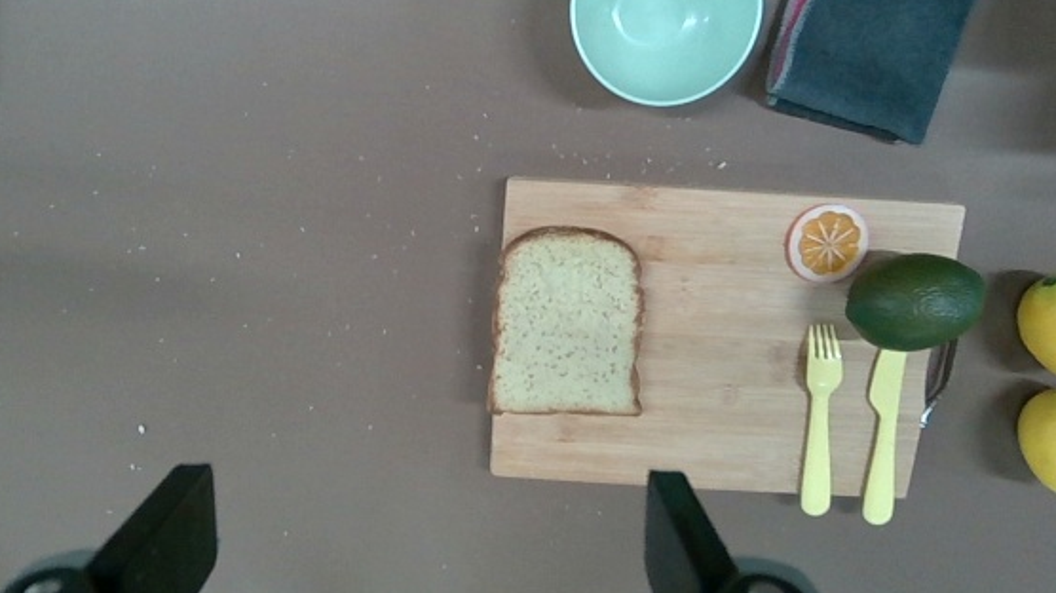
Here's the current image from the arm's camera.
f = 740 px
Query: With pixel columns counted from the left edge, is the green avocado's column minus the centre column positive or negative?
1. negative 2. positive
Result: 2.
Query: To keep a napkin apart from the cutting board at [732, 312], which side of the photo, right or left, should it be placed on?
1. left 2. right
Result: 1.
